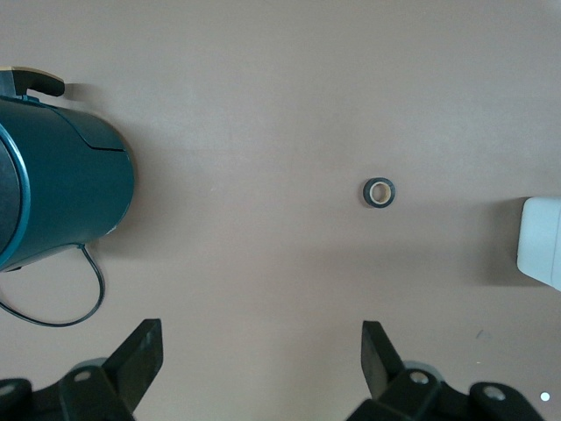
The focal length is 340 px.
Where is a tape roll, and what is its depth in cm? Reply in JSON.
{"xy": [379, 184], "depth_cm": 59.9}
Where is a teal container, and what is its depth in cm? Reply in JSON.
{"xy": [67, 177], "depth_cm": 41.1}
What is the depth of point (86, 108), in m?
0.584
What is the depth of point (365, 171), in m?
0.599
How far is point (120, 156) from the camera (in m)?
0.551
